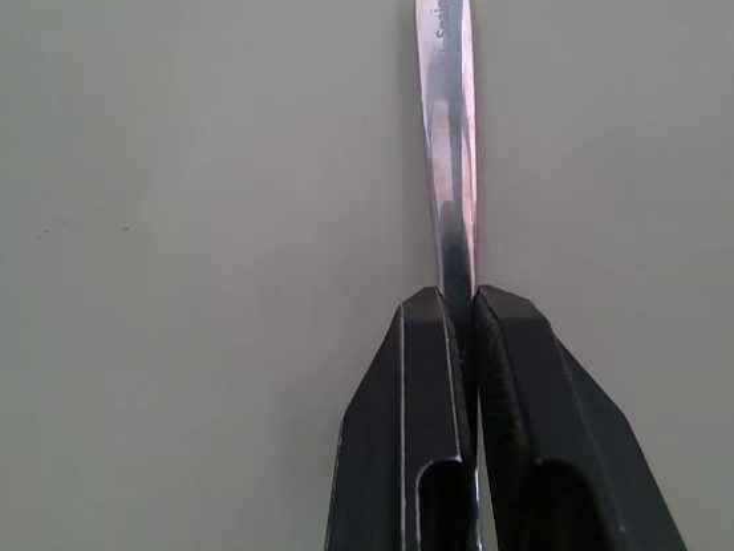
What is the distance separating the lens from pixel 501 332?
75mm

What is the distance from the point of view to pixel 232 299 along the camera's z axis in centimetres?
10.5

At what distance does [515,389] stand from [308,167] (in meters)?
0.06

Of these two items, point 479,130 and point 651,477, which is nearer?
point 651,477

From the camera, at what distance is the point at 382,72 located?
0.363 ft

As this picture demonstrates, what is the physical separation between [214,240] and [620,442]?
0.266 ft

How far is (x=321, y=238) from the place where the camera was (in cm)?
10.6

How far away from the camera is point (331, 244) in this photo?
0.10 meters

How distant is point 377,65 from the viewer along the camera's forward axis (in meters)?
0.11

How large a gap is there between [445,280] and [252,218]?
1.62 inches

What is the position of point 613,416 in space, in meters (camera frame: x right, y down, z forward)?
(0.030, 0.017, 0.064)

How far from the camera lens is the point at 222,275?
4.16 inches

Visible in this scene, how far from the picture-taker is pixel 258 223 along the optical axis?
0.11 m

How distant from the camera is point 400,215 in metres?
0.10

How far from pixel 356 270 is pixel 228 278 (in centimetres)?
2.6

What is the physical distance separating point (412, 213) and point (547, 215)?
0.088 ft

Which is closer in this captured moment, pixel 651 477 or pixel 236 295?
pixel 651 477

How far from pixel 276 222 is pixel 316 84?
1.24 inches

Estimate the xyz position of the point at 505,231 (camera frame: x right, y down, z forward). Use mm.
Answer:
(27, -9, 102)

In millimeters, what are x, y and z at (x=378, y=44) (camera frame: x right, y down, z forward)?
(3, -50, 112)

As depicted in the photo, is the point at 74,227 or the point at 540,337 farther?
the point at 74,227
